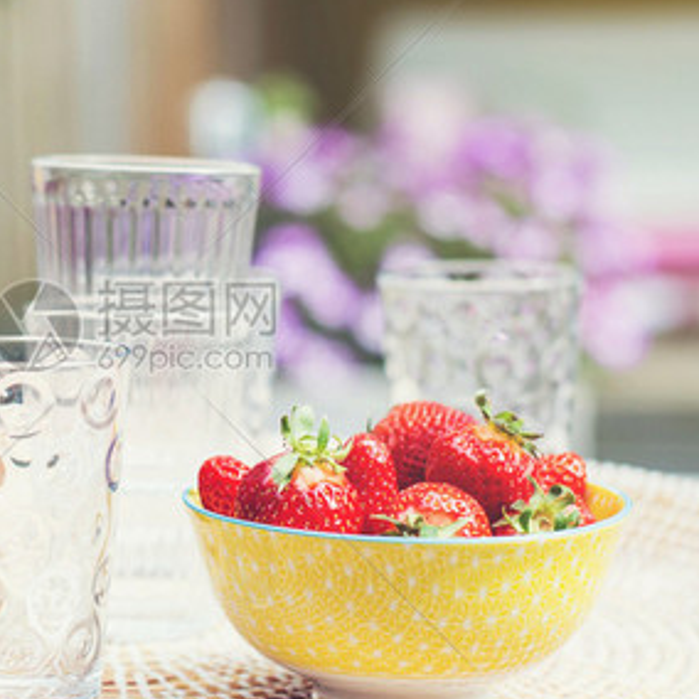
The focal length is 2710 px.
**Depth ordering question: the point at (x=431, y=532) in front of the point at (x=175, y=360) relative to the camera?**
yes

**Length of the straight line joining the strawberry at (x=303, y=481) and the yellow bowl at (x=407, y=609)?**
It comes to 0.046m.

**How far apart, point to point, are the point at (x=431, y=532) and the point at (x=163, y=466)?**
Somewhere around 0.184m.

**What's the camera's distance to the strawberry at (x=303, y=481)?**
Its depth is about 0.753m.

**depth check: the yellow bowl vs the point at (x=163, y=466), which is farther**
The point at (x=163, y=466) lies farther out.

